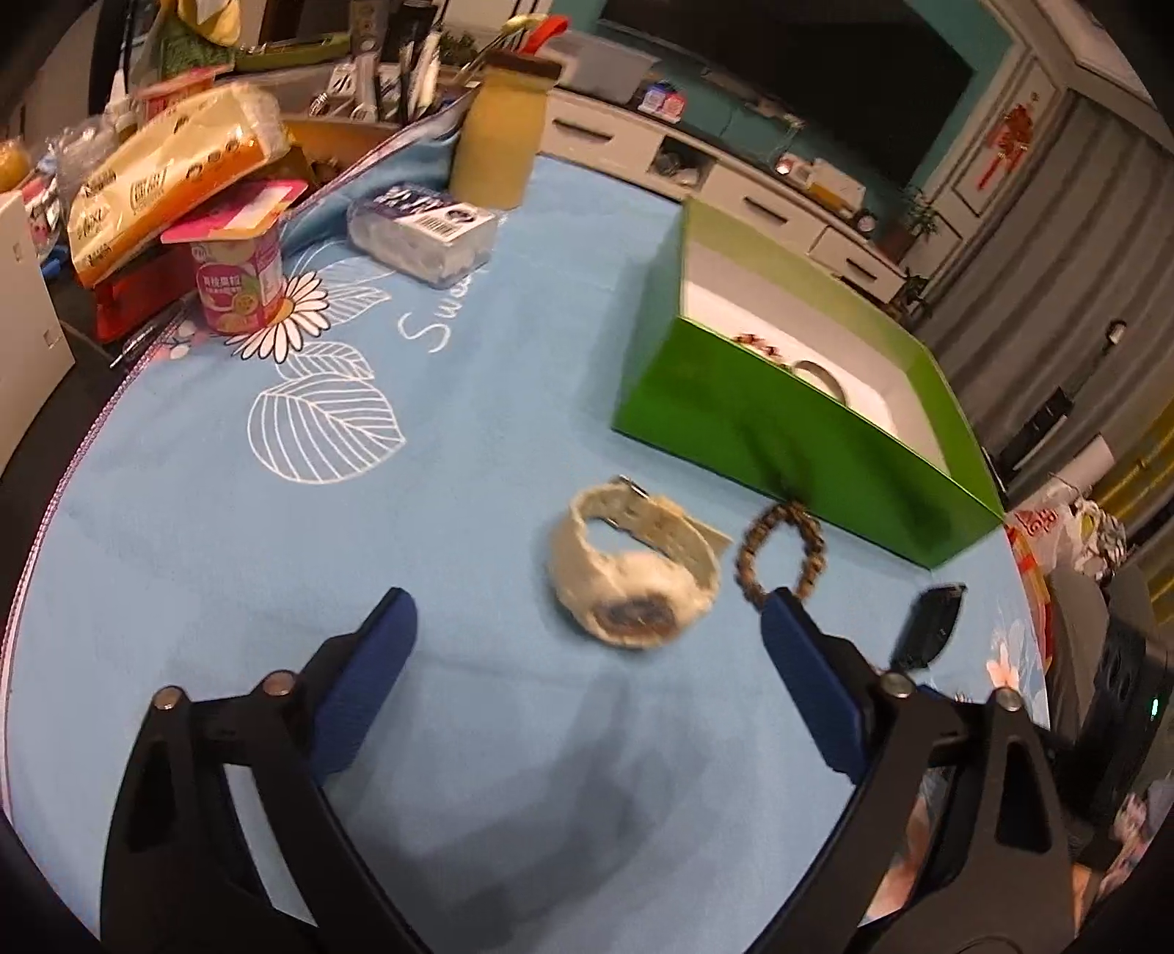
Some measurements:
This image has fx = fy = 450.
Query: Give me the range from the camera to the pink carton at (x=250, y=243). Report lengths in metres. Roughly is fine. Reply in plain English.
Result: It's 0.14 meters away.
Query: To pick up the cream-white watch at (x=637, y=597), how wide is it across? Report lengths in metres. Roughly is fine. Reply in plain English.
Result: 0.06 meters wide.
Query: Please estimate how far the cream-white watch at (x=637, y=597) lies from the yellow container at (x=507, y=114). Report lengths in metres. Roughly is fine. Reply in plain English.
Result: Close to 0.35 meters.
